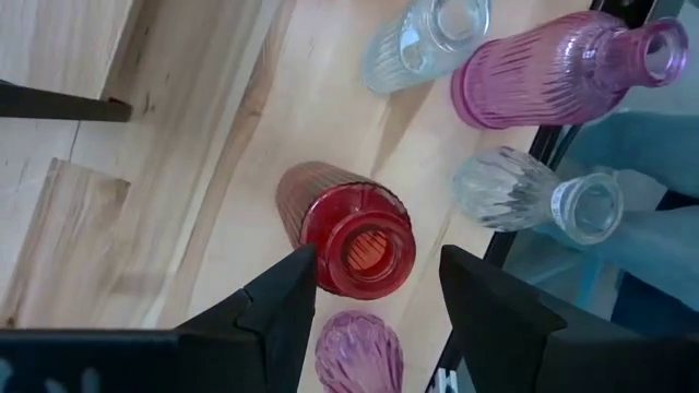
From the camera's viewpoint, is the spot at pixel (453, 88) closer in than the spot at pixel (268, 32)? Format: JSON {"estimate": false}
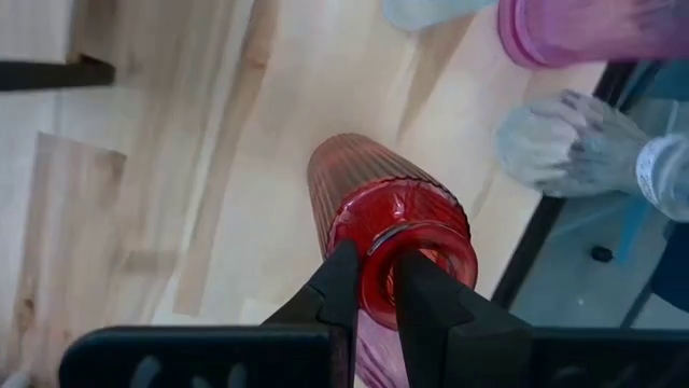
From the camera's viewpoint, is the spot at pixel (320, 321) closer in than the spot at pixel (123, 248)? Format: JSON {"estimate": true}
